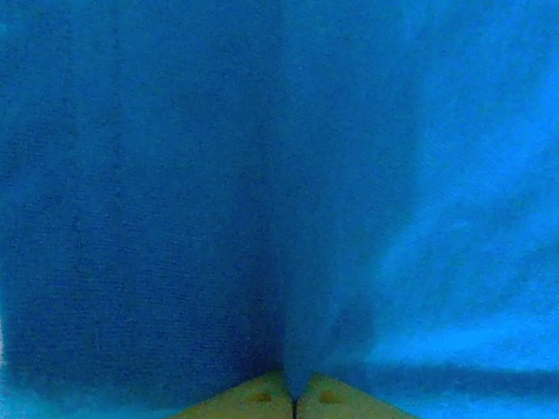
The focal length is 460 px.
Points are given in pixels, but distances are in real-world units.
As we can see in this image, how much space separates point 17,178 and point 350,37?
0.208ft

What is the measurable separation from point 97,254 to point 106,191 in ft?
0.040

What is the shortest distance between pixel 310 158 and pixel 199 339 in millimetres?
41

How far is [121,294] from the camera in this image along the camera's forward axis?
88mm

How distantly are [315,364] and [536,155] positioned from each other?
0.196ft

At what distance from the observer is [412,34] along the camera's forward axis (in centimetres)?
8.1

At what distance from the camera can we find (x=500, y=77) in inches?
3.34

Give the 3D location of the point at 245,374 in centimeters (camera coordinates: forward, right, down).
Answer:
(9.1, -0.7, 3.3)

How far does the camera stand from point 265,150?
8.4 centimetres

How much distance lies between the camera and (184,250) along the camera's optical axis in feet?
0.286

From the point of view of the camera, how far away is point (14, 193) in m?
0.082

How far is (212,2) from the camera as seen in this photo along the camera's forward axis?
79 millimetres

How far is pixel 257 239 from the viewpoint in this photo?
3.43 inches

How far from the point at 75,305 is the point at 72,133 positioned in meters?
0.032

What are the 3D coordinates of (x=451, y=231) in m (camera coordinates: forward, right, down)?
(0.089, 0.034, 0.004)

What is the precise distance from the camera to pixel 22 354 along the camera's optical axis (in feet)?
0.287

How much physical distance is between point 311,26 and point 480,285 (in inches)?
2.37

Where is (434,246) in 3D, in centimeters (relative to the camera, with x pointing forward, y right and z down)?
(8.9, 3.1, 0.7)
